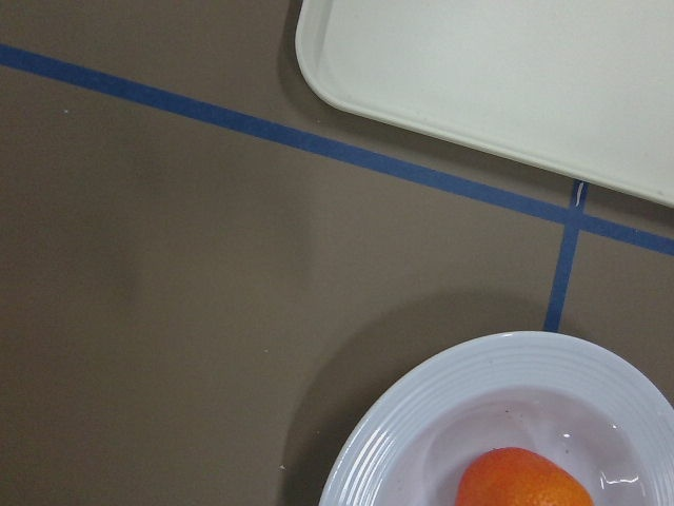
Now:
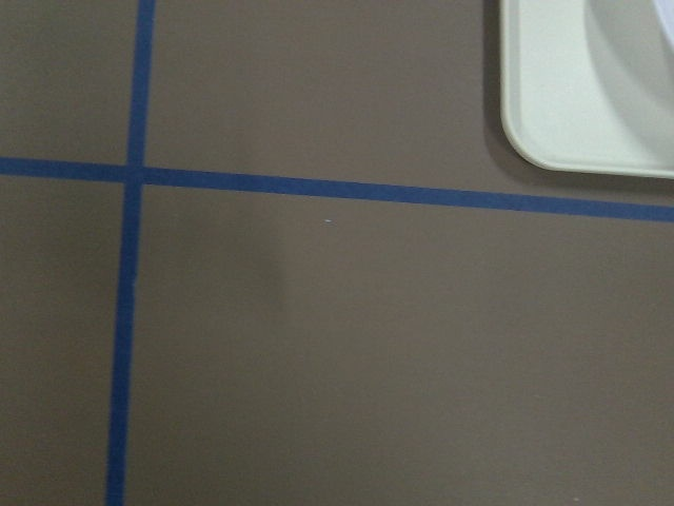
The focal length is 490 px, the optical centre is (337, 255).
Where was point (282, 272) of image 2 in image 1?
out of view
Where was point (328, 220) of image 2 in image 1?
[70, 112]
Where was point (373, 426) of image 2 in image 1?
[76, 352]
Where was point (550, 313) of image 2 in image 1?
[308, 266]
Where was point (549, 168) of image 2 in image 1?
[338, 107]
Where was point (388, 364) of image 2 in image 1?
[108, 287]
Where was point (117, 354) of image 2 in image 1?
out of view
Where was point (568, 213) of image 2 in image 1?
[353, 163]
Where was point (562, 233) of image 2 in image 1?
[342, 183]
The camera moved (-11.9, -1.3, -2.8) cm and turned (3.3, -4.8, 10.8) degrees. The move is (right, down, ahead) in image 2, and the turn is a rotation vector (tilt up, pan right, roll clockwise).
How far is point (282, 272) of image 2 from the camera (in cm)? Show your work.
In image 1: out of view, so can't triangulate
Estimated depth: about 28.7 cm
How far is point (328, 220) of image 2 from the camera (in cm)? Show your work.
In image 1: (70, 112)
Lens distortion: small
With the camera's turn undone = (70, 112) rotated by (-3.3, 4.8, -10.8) degrees = (106, 193)
Parallax in x = 106 - 328 = -222 px
Pixels from centre = 106 - 337 = -231 px
Depth = (focal length * move right - pixels from centre * move ahead) / parallax = (490 * (-11.9) - (-231) * (-2.8)) / (-222) = (-5831 - 646.8) / (-222) = -6477.8 / (-222) = 29.2 cm
